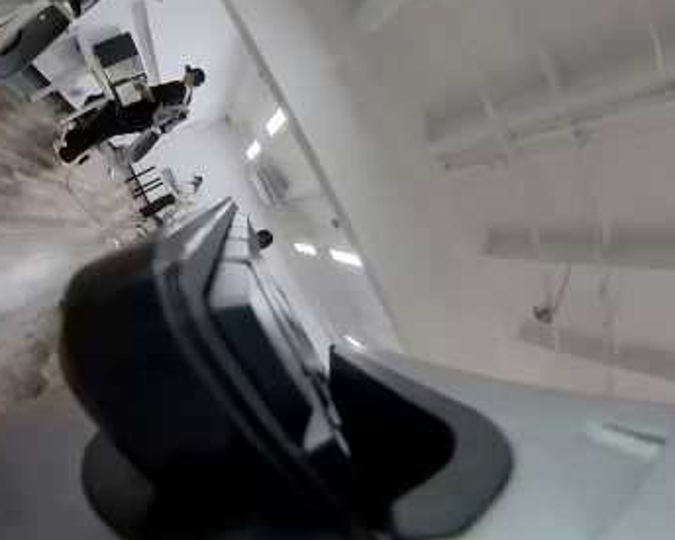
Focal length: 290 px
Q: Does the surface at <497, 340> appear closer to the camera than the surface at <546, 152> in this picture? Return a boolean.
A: False
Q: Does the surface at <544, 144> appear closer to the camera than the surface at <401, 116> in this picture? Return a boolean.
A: True
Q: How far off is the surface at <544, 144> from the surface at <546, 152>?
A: 0.06 meters
